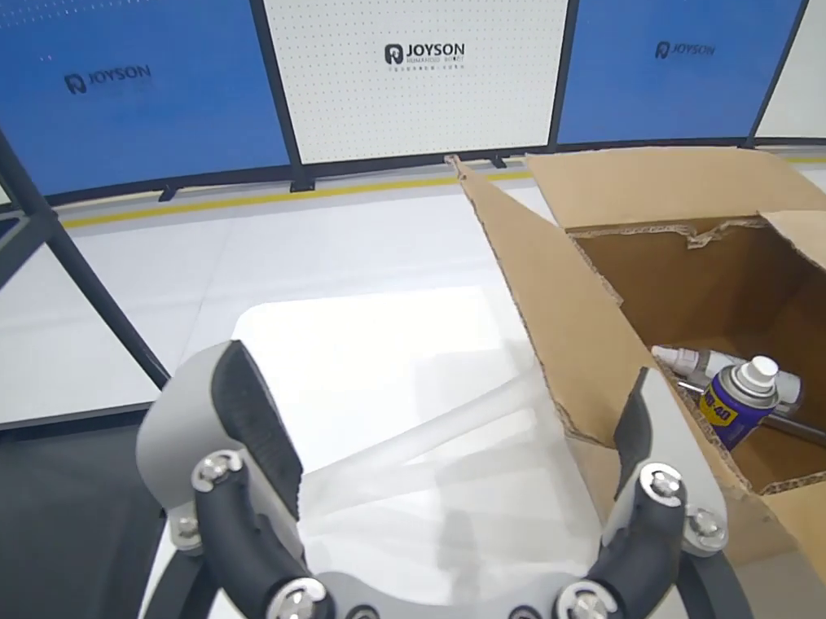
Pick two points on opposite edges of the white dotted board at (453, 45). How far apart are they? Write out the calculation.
Physical span ~ 143.1 cm
Endpoints: (276, 52), (560, 42)
Span in pixels = sqrt((560 - 276)**2 + (52 - 42)**2) = 284 px
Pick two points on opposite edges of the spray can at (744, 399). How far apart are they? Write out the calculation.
Physical span ~ 4.4 cm
Endpoints: (718, 373), (763, 418)
Span in pixels = sqrt((763 - 718)**2 + (418 - 373)**2) = 64 px
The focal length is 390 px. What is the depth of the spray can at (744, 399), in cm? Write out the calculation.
Distance from the camera = focal length * physical span / span in pixels = 390 * 4.4 / 64 = 26.8 cm
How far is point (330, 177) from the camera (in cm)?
225.2
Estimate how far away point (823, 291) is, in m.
0.376
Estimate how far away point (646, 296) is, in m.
0.388
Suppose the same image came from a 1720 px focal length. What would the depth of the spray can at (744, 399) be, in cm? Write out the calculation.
Distance from the camera = focal length * physical span / span in pixels = 1720 * 4.4 / 64 = 118.3 cm
